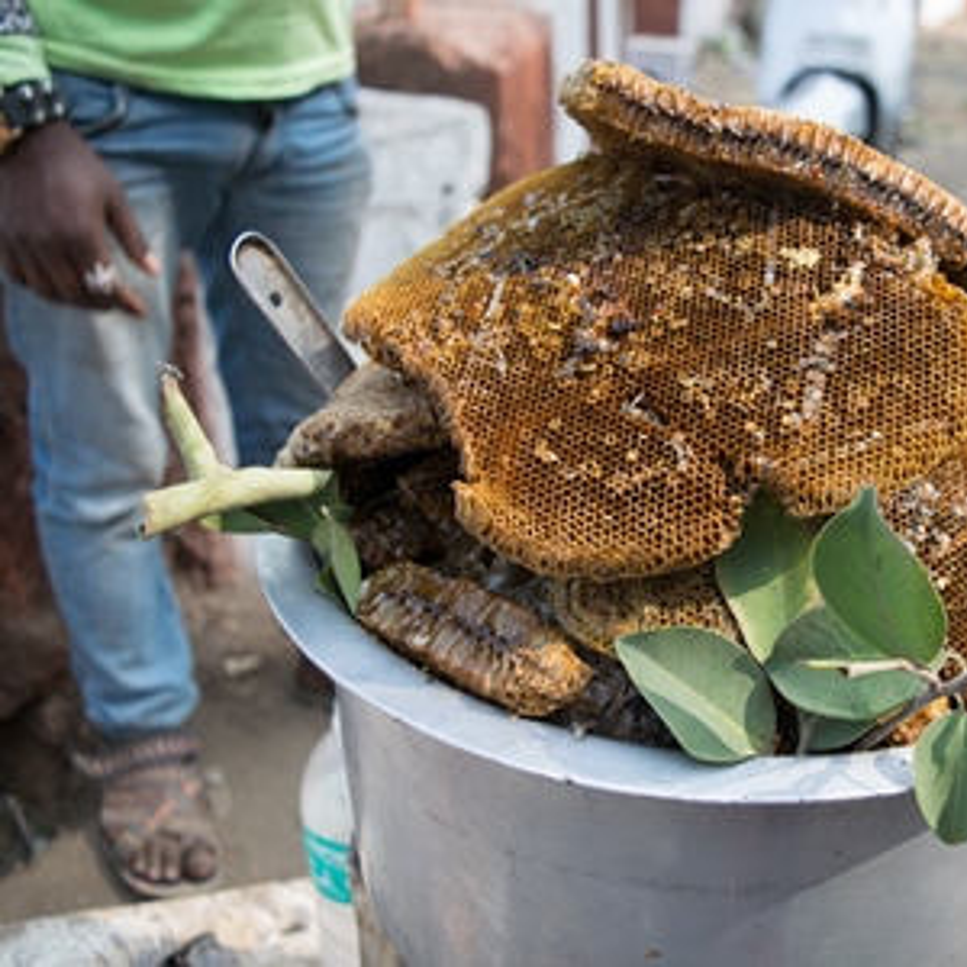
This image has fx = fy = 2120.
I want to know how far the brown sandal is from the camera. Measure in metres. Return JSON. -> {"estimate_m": 2.30}
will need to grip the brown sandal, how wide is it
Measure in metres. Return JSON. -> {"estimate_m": 0.12}
